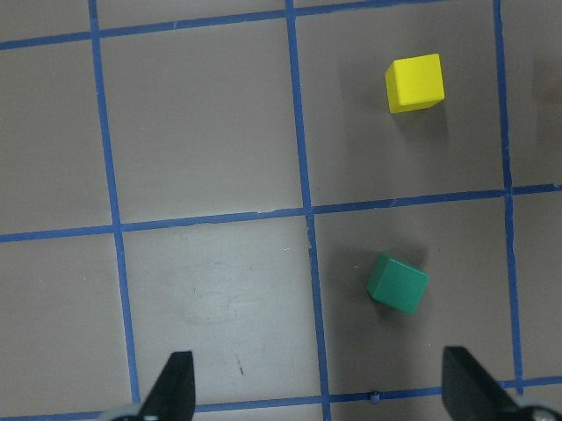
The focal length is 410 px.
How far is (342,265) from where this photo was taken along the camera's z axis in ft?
1.638

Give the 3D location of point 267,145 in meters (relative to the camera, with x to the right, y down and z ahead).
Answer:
(-0.019, -0.081, 0.494)

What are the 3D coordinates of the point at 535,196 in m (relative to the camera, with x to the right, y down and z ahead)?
(0.303, -0.018, 0.488)

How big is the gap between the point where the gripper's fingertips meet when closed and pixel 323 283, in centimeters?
34.4

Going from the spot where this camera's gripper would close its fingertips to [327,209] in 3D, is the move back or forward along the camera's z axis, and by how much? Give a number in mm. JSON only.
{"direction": "forward", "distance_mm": 336}

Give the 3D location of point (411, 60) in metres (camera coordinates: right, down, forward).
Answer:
(0.138, -0.164, 0.438)

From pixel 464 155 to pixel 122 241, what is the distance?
16.91 inches

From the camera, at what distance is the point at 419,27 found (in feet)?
1.580

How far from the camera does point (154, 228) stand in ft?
1.652

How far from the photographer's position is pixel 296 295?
0.503 metres

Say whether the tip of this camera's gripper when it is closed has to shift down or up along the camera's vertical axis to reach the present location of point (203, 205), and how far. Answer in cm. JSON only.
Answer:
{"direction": "up", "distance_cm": 6.5}

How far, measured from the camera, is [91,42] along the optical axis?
1.620ft

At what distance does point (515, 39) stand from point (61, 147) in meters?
0.562

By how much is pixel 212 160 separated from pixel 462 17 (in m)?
0.341

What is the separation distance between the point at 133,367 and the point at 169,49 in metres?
0.397

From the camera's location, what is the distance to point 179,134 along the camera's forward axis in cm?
49.7

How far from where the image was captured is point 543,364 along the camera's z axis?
0.499 metres

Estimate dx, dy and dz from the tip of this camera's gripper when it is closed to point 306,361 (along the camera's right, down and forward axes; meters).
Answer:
(0.017, 0.129, 0.347)

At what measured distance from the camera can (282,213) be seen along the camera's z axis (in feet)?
1.634

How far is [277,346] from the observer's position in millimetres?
507

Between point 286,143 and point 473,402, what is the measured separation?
0.402 metres

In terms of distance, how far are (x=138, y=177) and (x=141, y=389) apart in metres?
0.268
